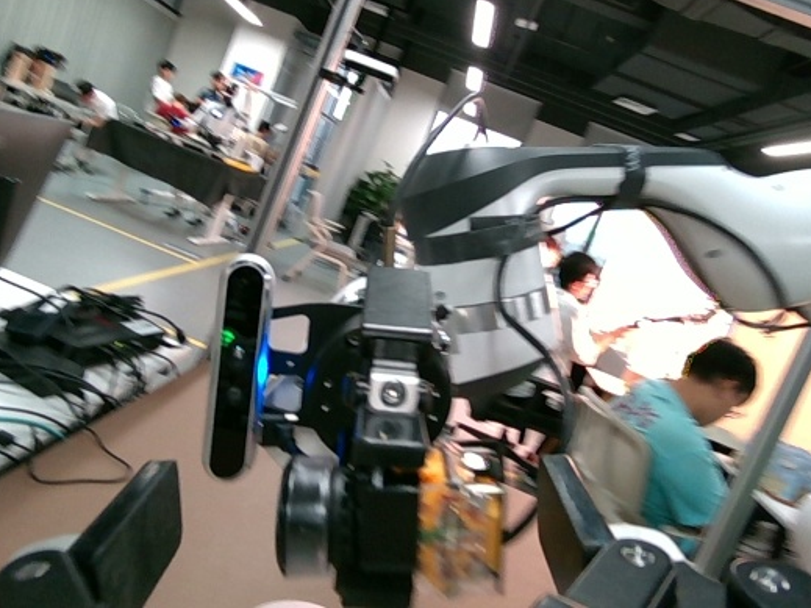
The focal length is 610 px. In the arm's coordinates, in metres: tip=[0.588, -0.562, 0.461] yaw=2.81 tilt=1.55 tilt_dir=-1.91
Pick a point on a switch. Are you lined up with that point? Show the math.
Switch: pixel (466, 522)
Spot straight below the gripper: below the image
Gap right in the image ≈ 0.075 m
Gap up in the image ≈ 0.129 m
Image right, in the arm's axes = (cos(yaw), sin(yaw)) = (cos(2.81), sin(2.81)) = (-0.946, 0.326)
Image up, in the arm's axes = (-sin(yaw), cos(yaw)) = (-0.326, -0.946)
Move = gap right × image right + gap up × image up = 0.075 × (-0.946, 0.326) + 0.129 × (-0.326, -0.946) = (-0.113, -0.098) m
Goal = tip + move = (0.588, -0.562) + (-0.113, -0.098) = (0.475, -0.660) m
Length of the move = √((-0.113)² + (-0.098)²) = 0.150 m
Lined up (within 0.02 m)? 0.150 ≥ 0.02, so no
